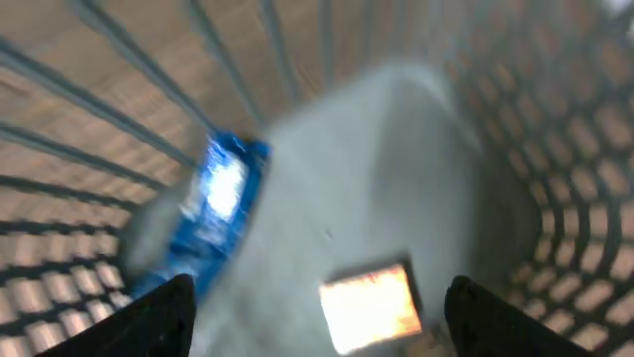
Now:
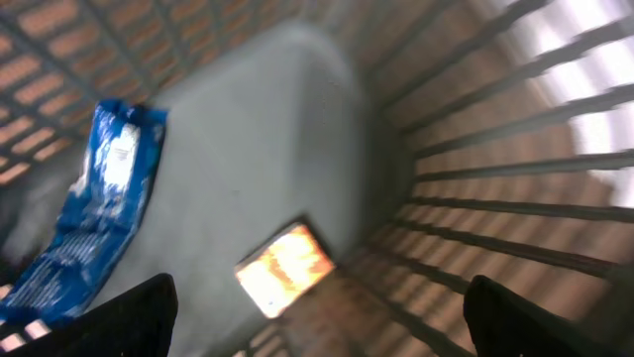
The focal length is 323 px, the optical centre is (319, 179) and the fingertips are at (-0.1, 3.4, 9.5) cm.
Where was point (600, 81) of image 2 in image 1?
out of view
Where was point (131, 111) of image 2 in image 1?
[241, 145]
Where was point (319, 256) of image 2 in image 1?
[411, 310]
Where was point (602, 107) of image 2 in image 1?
out of view
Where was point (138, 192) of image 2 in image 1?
[239, 220]
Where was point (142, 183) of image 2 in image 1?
[243, 213]
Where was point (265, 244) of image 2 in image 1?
[359, 274]
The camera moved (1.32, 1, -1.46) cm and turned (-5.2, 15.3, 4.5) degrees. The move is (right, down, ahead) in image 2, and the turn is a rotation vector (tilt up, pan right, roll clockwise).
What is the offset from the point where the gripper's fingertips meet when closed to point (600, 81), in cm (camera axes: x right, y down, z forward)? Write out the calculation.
In image 1: out of view, so can't triangulate
Depth by eye ≈ 18.1 cm
Right of the camera ≈ 16.0 cm
Down from the camera ≈ -5.6 cm
Offset = (right, down, depth) − fingertips = (16.0, -5.6, 18.1) − (-0.1, 3.4, 9.5) = (16.1, -9.0, 8.6) cm
Is that point where the fingertips would close? no
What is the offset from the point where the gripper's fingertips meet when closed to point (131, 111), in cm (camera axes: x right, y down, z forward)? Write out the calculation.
In image 1: (241, 145)
Lens distortion: small
Without the rotation = (241, 145) rotated by (5.2, -15.3, -4.5) degrees = (135, 120)
Disparity in y = 120 − 111 = 9 px, too small to triangulate
Depth by eye ≈ 27.3 cm
Right of the camera ≈ -16.1 cm
Down from the camera ≈ -5.8 cm
Offset = (right, down, depth) − fingertips = (-16.1, -5.8, 27.3) − (-0.1, 3.4, 9.5) = (-16.0, -9.2, 17.8) cm
Is that point where the fingertips would close? no
